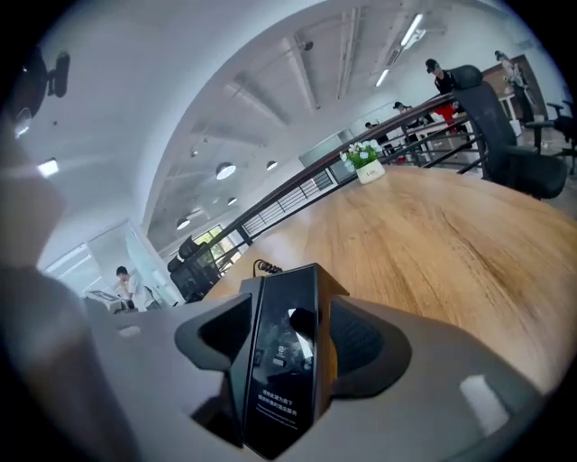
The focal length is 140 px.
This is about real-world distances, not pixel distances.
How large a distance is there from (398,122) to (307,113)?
602.4 cm

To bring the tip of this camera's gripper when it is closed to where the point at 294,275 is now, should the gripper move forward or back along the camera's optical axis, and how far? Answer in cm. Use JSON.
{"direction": "forward", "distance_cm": 3.1}

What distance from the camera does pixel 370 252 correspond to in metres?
0.23

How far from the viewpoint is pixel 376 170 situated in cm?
51.9

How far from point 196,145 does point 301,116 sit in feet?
14.82

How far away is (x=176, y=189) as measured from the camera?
3249 millimetres

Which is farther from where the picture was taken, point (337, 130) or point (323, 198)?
point (337, 130)

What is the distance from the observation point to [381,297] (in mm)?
148

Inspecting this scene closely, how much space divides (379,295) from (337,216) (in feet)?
1.11

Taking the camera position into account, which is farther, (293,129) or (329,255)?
(293,129)

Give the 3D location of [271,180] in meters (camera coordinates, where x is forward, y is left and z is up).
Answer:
(6.599, 0.990, 2.439)

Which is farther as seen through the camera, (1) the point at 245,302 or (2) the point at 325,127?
(2) the point at 325,127

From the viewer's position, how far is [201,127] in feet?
7.63

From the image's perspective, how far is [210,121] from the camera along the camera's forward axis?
2381mm

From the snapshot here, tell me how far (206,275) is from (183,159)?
3066mm

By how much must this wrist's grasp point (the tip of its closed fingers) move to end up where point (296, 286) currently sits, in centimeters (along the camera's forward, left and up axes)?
(1.9, -1.1, -0.2)

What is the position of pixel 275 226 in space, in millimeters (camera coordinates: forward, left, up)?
(977, 116, 24)

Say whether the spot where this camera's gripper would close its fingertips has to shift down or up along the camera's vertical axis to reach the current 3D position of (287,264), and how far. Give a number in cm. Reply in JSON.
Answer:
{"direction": "down", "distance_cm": 4.7}

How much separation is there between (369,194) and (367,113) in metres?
6.61

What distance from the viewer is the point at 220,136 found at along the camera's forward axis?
10.236 feet

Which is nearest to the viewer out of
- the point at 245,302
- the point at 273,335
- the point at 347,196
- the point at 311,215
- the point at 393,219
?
the point at 245,302

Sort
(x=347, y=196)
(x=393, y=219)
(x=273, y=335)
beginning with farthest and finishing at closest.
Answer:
(x=347, y=196), (x=393, y=219), (x=273, y=335)

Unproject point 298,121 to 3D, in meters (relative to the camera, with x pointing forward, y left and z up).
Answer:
(5.036, -0.323, 4.722)

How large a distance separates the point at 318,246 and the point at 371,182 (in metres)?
0.42

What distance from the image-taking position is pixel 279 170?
6380 mm

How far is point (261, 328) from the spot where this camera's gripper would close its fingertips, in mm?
56

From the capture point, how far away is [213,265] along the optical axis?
4.289 feet
